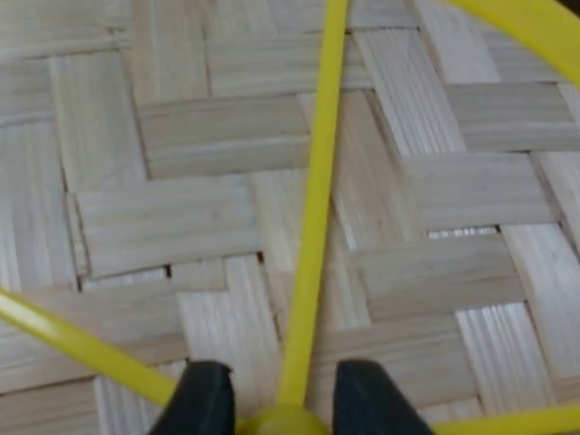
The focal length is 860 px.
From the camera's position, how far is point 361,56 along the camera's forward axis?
0.512ft

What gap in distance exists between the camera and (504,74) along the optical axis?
161 millimetres

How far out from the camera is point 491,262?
0.473 feet

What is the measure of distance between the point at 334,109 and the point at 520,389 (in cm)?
5.5

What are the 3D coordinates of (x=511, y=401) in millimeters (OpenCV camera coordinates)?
(34, 29, 137)

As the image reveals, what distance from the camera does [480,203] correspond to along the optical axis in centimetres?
14.8

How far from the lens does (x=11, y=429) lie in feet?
0.390

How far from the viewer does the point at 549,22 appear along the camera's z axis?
166 mm

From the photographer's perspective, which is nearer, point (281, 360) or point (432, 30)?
point (281, 360)

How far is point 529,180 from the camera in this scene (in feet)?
0.500

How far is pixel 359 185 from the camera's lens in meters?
0.145

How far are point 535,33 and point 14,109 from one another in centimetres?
9.7

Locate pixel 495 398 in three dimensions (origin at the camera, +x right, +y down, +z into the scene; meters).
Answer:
(0.032, 0.028, 0.136)

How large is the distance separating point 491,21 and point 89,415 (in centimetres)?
10.4

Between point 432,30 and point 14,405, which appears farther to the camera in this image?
point 432,30

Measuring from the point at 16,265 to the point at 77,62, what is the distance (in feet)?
0.122

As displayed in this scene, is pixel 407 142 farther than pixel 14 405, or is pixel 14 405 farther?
pixel 407 142

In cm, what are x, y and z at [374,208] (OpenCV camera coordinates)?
(1.4, -0.1, 14.4)

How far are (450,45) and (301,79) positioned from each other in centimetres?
3.1

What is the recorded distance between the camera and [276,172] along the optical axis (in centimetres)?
14.2
